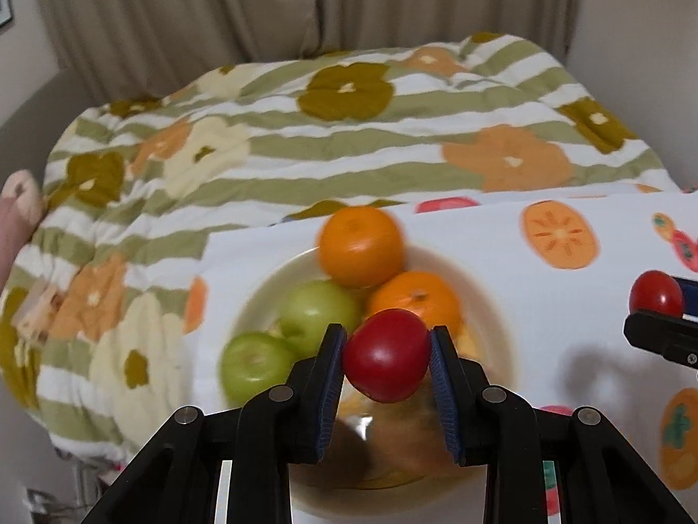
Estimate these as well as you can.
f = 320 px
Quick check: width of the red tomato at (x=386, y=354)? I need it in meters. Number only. 0.029
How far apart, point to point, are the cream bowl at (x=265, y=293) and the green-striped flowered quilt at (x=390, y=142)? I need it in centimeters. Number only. 51.3
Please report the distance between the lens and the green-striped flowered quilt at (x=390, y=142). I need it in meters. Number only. 0.653
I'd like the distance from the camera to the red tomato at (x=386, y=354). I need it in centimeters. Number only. 10.3
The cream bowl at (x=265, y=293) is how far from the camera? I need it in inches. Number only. 8.8
